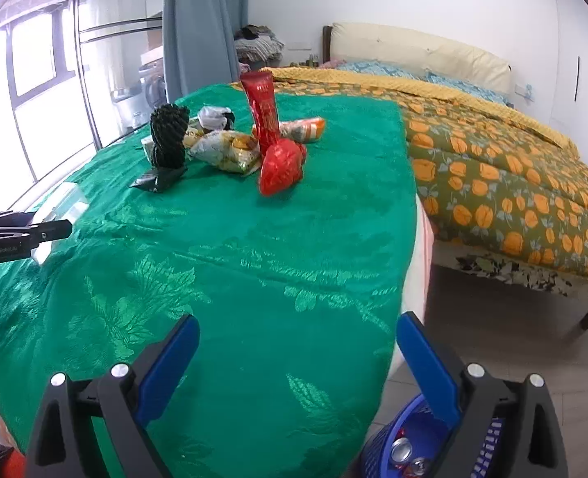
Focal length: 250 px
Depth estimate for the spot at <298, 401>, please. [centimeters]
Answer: 10.5 centimetres
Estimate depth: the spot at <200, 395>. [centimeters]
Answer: 10.7 centimetres
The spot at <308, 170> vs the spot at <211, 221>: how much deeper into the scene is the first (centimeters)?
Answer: 7.3 centimetres
